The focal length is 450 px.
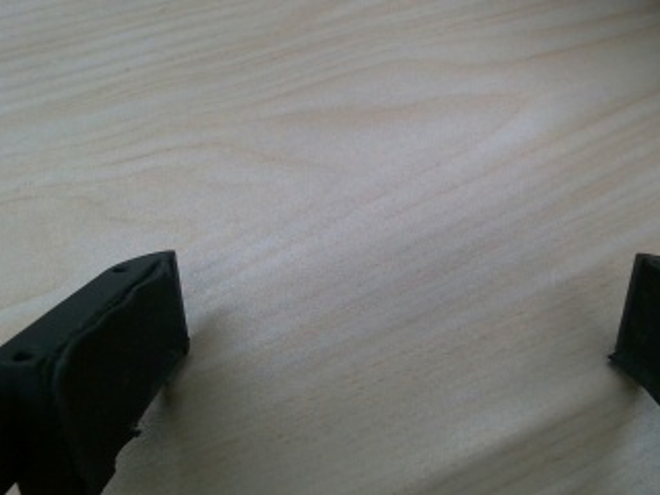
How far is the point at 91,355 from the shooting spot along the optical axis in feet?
0.21

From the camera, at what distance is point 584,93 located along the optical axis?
12.2 cm

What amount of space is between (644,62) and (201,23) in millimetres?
137

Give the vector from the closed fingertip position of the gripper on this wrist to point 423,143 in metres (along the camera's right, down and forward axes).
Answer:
(0.008, -0.035, 0.006)

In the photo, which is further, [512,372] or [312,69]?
[312,69]

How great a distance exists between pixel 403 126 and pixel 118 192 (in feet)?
0.25

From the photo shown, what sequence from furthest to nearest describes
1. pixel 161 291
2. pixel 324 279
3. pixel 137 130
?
1. pixel 137 130
2. pixel 324 279
3. pixel 161 291

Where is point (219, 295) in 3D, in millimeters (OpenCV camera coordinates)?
(-25, 11, 105)

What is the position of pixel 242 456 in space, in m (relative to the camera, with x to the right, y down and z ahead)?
(-0.017, 0.042, 0.090)

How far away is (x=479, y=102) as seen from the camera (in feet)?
0.41

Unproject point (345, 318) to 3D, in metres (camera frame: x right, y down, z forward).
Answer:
(0.004, 0.016, 0.100)

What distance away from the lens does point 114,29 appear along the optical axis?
0.482 ft

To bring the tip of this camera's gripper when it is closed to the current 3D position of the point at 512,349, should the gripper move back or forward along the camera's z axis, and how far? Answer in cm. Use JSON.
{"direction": "back", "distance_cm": 1.9}

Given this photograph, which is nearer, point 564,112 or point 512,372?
point 512,372

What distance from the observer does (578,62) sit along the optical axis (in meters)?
0.13

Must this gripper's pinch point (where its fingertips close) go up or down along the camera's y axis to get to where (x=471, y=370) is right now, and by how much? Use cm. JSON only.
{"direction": "down", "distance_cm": 1.9}

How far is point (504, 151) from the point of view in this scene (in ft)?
0.38

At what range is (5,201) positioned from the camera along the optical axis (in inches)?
4.76

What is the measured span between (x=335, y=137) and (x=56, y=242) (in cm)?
7.5

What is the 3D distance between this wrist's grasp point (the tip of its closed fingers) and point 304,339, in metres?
0.03

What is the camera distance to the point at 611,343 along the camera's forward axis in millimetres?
93

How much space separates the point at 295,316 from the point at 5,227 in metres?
0.08

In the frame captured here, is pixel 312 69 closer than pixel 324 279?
No

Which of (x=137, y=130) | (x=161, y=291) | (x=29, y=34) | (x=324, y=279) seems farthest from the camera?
(x=29, y=34)

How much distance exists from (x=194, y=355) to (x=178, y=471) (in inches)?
0.89

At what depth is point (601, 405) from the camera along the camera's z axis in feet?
0.29

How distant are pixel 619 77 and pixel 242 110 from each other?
0.360 ft
